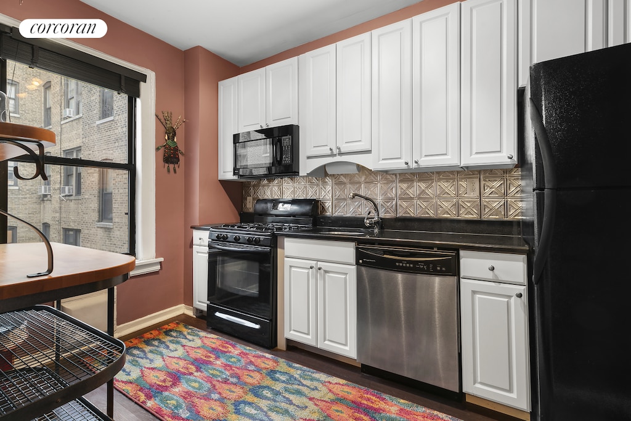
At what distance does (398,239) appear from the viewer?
2.07m

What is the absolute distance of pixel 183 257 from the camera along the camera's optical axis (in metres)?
3.44

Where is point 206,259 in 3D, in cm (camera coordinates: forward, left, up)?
(323, 107, -48)

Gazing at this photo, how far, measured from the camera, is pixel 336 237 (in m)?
2.32

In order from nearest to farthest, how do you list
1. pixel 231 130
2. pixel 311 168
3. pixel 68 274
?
pixel 68 274
pixel 311 168
pixel 231 130

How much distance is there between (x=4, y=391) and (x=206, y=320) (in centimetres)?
243

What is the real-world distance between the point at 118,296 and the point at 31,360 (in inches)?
60.8

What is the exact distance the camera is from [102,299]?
2730 millimetres

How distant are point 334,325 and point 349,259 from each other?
50cm

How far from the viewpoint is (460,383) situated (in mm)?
1885

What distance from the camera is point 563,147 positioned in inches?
52.8

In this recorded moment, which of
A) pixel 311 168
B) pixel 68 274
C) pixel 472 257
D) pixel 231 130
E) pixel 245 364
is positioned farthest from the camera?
pixel 231 130

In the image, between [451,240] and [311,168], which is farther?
[311,168]

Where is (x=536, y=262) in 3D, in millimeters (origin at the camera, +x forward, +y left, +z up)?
(1396, -935, -219)

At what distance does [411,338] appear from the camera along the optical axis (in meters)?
2.01

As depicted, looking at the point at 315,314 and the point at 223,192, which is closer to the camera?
the point at 315,314

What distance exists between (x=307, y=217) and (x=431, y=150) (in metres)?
1.33

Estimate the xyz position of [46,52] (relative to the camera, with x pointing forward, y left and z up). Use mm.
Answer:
(2414, 1969, 1159)

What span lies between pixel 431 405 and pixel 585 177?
4.75 ft

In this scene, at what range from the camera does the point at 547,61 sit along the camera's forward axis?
1387 mm

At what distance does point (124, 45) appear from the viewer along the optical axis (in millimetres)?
2898

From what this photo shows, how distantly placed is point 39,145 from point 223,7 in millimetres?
2464
